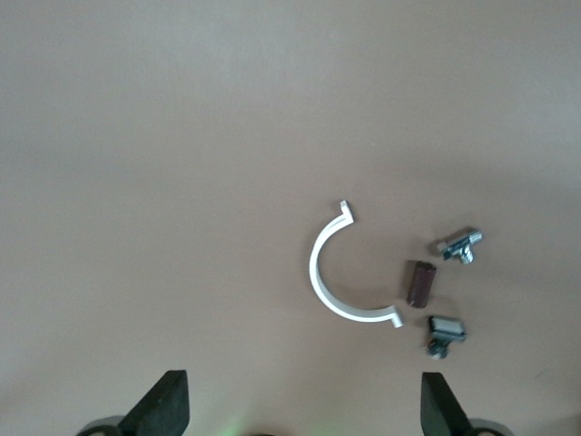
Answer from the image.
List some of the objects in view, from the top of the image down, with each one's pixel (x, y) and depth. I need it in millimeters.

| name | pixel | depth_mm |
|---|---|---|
| white curved plastic part | [345, 219] | 530 |
| silver metal fitting | [458, 246] | 527 |
| dark brown cylinder | [424, 272] | 539 |
| silver metal fitting | [443, 330] | 563 |

